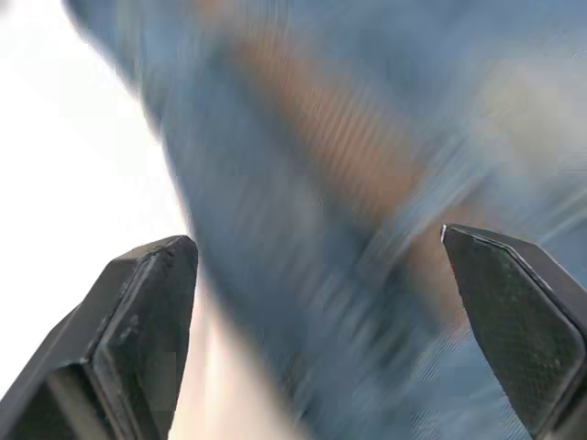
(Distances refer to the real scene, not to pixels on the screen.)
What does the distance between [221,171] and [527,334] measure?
0.481 ft

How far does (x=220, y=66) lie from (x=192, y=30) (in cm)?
3.9

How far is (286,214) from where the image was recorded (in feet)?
0.553

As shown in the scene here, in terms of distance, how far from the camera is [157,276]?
0.073 metres

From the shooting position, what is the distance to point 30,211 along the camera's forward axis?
0.612 ft

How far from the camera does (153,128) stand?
0.205 m

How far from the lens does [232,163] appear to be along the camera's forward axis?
0.600 feet

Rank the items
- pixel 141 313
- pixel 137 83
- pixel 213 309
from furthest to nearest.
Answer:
pixel 137 83 > pixel 213 309 > pixel 141 313

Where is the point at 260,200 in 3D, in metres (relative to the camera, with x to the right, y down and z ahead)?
(-0.015, -0.007, 0.173)

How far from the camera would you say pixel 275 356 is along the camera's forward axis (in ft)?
0.486

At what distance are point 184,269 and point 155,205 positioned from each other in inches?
4.03

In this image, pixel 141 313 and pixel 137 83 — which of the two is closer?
pixel 141 313

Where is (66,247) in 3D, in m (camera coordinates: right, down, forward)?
(-0.111, 0.016, 0.177)

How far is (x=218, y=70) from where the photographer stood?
206mm

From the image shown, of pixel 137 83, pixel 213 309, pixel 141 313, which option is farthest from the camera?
pixel 137 83

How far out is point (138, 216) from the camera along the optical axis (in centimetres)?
18.1

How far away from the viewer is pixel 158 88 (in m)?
0.202

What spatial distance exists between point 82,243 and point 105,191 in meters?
0.030

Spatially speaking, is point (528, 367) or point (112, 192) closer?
point (528, 367)

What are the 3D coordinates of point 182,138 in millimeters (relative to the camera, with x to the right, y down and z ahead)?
(-57, -40, 189)

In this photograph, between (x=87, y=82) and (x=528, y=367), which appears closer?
(x=528, y=367)

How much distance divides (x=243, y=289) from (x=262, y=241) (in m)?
0.023

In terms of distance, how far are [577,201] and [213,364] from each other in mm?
177
